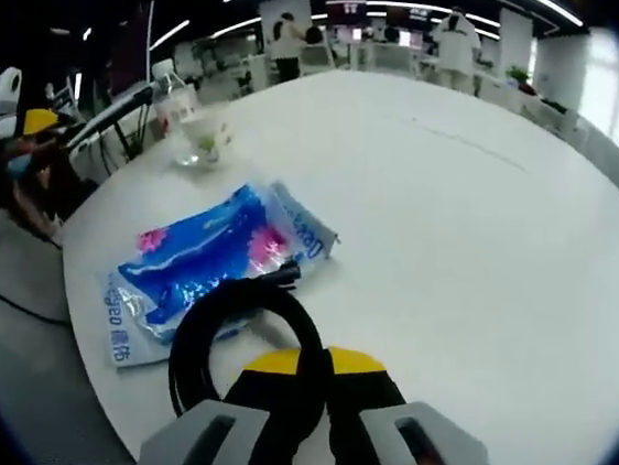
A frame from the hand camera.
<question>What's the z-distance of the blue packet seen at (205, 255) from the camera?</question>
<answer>15.7 cm</answer>
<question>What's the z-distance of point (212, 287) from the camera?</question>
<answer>15.4 cm</answer>
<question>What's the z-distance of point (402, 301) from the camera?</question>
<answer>15.2 cm</answer>
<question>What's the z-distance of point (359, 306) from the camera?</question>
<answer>15.4 cm</answer>
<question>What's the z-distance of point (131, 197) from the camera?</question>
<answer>29.4 cm</answer>
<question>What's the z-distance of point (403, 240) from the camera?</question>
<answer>18.9 cm</answer>
